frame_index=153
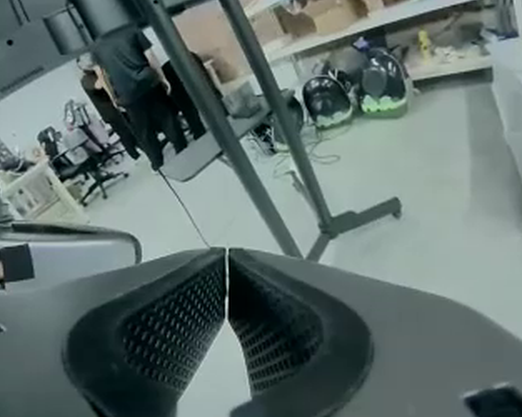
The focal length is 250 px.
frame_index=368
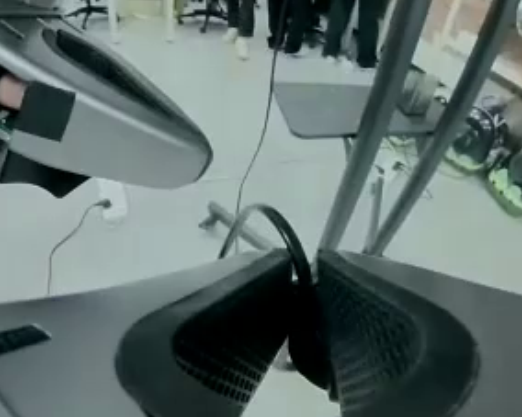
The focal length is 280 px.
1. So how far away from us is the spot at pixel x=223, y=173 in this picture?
4.2 feet
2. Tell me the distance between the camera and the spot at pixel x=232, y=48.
7.1 feet
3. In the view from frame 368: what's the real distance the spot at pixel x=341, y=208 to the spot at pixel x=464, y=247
2.9 feet
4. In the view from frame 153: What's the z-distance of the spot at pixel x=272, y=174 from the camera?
5.4 feet
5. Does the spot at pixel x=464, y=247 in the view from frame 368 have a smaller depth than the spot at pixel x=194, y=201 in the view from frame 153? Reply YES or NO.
YES
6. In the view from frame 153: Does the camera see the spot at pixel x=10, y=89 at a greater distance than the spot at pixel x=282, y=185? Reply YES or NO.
NO
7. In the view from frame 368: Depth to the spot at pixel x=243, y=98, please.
5.5 feet
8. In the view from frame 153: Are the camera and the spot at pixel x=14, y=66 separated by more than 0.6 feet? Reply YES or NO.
YES
